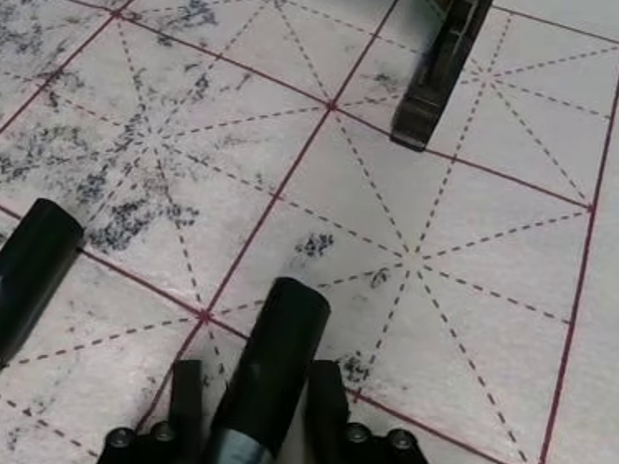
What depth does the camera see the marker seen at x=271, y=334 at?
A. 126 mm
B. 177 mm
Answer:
B.
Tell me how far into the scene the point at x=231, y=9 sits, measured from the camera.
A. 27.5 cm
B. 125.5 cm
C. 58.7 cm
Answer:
A.
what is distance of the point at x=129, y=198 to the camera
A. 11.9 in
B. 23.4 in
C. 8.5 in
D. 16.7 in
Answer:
C.
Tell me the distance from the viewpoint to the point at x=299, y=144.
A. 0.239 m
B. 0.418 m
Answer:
A.
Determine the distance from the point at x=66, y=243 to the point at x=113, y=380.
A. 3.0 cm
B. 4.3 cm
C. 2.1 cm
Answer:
B.
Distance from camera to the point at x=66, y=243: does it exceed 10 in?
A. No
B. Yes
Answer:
A.
